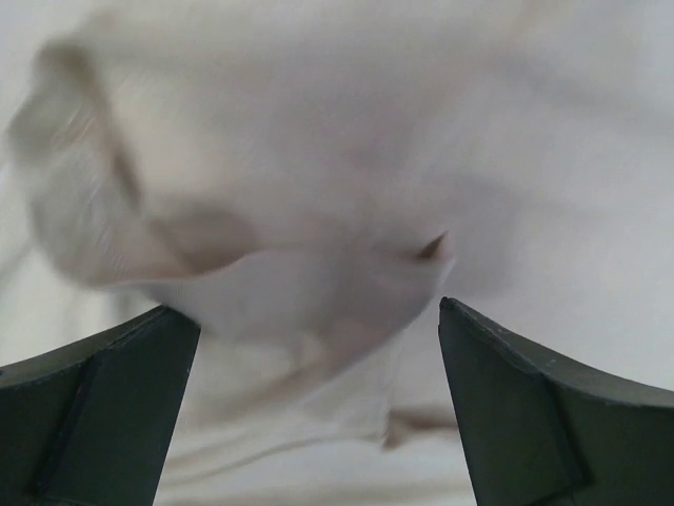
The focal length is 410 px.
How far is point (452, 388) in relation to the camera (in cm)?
13.3

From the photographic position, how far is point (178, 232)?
0.150 metres

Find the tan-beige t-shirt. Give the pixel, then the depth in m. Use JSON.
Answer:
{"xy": [348, 157], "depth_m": 0.147}

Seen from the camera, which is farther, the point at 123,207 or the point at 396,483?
the point at 396,483

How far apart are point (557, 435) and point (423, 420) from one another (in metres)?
0.150

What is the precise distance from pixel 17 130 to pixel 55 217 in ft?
0.096

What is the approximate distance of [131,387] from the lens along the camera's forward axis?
0.326 ft

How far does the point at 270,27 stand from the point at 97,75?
0.055 m

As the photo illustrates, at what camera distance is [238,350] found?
0.561 feet

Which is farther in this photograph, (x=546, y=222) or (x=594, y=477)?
(x=546, y=222)

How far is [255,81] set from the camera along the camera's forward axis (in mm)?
132

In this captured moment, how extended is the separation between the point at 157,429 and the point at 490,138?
0.145 meters

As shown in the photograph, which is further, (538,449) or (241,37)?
(241,37)

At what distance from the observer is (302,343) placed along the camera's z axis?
17.4 centimetres

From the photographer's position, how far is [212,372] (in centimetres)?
17.5

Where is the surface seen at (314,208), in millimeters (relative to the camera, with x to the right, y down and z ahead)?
(-8, -18, 153)

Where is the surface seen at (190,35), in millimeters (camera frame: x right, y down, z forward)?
(-44, -67, 124)

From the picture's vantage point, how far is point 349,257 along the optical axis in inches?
6.45
